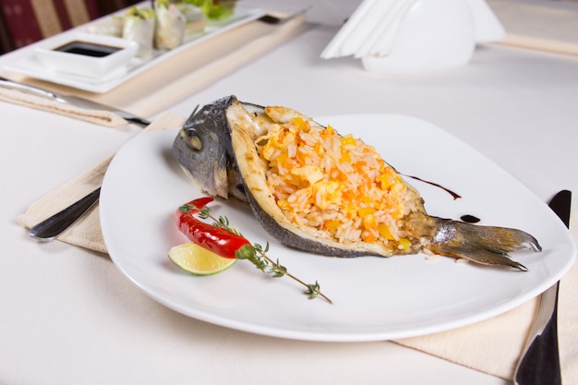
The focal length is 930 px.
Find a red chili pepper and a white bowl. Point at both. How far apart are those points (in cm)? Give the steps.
Red chili pepper: pixel (209, 231), depth: about 52.7 cm
White bowl: pixel (87, 54), depth: about 82.2 cm
Offset in the image plane: about 19.5 cm
Depth offset = 82.2 - 52.7 = 29.5 cm
Total distance = sqrt(offset in the image plane^2 + depth offset^2) = sqrt(19.5^2 + 29.5^2) = 35.4 cm
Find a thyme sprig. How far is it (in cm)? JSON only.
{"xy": [263, 257], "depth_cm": 51.8}
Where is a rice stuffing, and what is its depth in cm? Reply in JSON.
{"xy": [334, 184], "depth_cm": 55.6}
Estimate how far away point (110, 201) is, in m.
0.571
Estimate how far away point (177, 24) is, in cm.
89.4
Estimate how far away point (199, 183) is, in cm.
60.5
